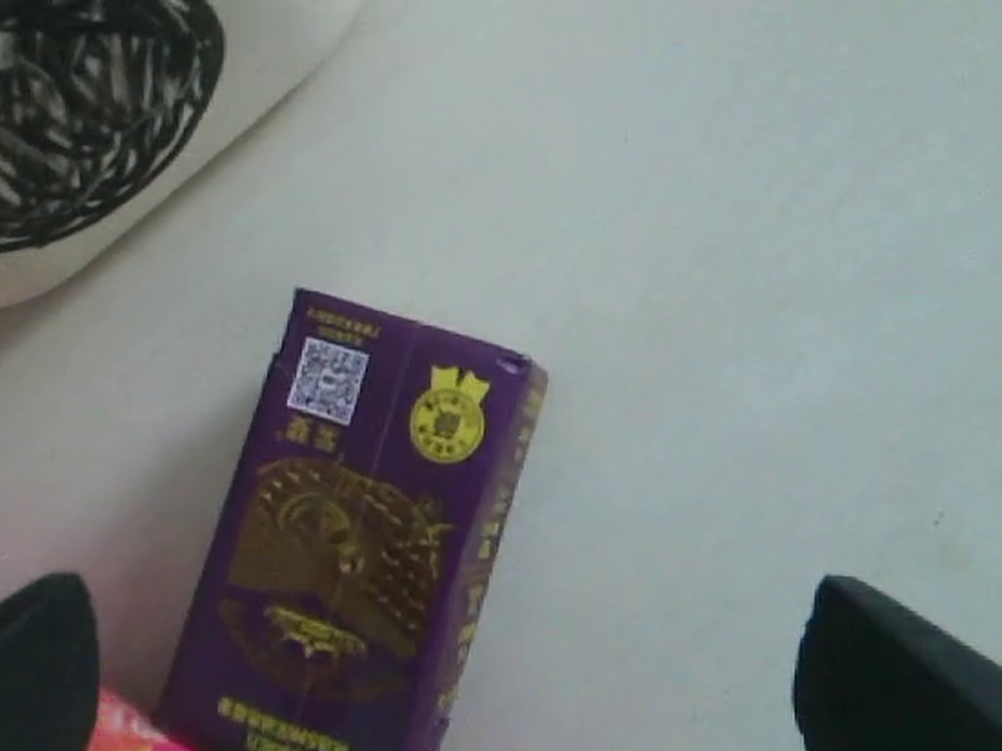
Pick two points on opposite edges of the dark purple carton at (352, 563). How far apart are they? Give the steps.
True size ≈ 5.2 cm
Edges: (218, 520), (481, 606)
Size in pixels = √((481 − 218)² + (606 − 520)²) = 277 px
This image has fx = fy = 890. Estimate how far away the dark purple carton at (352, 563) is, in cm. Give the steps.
Distance = focal length × true size / size in pixels = 890 × 5.2 / 277 = 16.7 cm
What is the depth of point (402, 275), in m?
0.201
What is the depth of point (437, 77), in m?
0.205
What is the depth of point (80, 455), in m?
0.215
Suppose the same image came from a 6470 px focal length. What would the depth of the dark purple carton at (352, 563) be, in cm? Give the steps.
Distance = focal length × true size / size in pixels = 6470 × 5.2 / 277 = 121.5 cm
